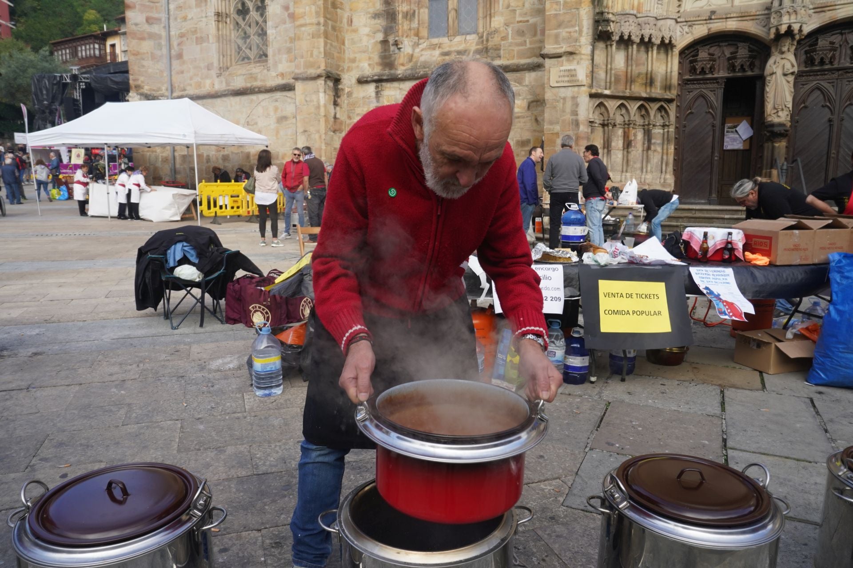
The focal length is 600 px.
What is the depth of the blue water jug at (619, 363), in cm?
459.4
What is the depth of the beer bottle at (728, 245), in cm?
457.4
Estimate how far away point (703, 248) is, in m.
4.65
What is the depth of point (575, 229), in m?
5.07
